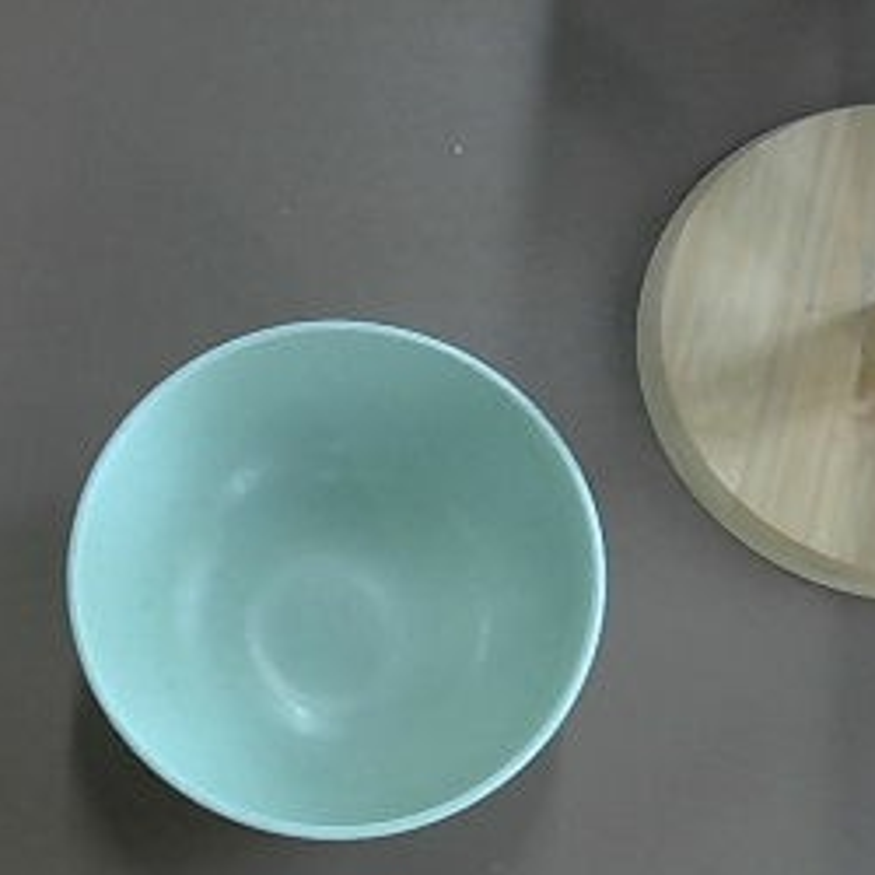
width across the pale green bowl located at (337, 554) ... 13 cm
